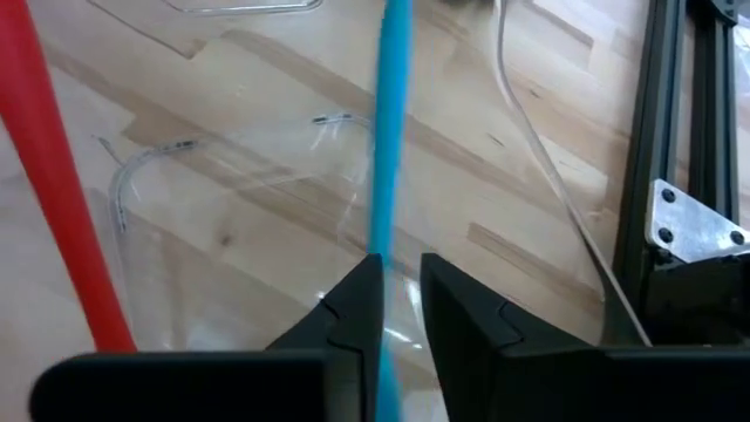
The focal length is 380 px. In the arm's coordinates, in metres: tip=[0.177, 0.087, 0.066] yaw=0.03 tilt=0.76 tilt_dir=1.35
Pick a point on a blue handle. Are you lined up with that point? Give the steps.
Blue handle: at (383, 239)
Where the gripper would land if lowered straight down: (354, 310)
Error right in the image ~ 0.015 m
Error up in the image ~ 0.037 m
Image right, in the arm's axes = (cos(yaw), sin(yaw)) = (cos(0.03), sin(0.03)) = (1.000, 0.030)
Image up, in the arm's axes = (-sin(yaw), cos(yaw)) = (-0.030, 1.000)
Move = error right * image right + error up * image up = 0.015 * (1.000, 0.030) + 0.037 * (-0.030, 1.000) = (0.014, 0.037) m
New position = tip + move = (0.177, 0.087) + (0.014, 0.037) = (0.191, 0.124) m
Distance to move = sqrt(0.014**2 + 0.037**2) = 0.040 m
Lined up (within 0.02 m)? 0.040 >= 0.02, so no
